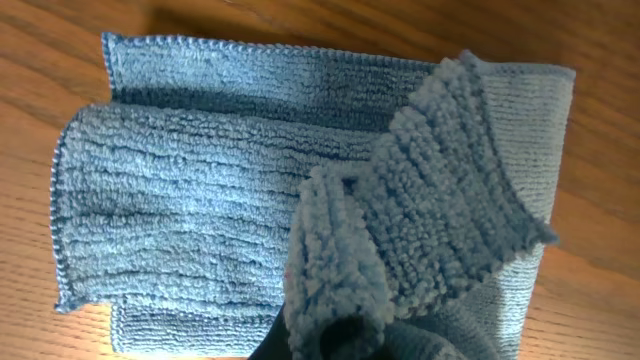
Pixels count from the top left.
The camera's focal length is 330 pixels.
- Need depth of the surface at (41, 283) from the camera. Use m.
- The camera is 0.134 meters from the surface at (41, 283).
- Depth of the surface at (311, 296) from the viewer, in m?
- Approximately 0.072 meters.
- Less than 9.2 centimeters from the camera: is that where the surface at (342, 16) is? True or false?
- false
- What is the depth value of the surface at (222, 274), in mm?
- About 116 millimeters.
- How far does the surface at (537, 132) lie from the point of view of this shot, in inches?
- It's about 4.8 inches away.
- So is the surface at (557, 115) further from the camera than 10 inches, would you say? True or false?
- false
